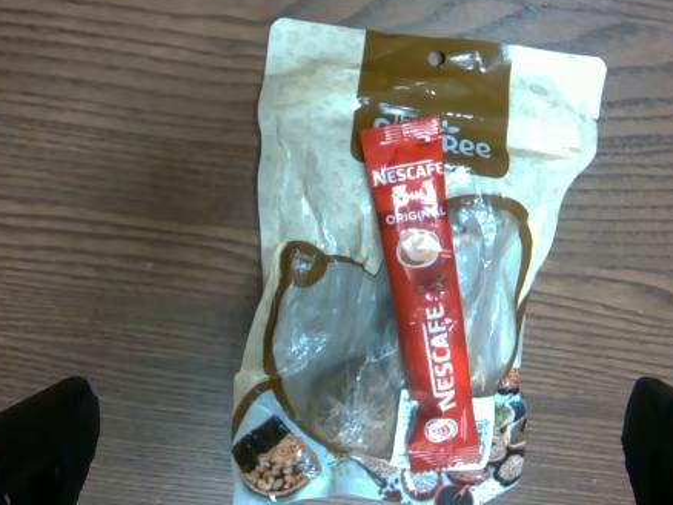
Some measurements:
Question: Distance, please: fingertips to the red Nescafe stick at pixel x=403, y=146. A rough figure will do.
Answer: 13 cm

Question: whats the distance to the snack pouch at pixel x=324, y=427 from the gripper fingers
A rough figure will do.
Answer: 15 cm

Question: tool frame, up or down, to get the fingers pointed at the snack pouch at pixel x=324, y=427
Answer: down

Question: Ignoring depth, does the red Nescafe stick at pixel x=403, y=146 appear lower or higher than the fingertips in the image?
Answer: higher

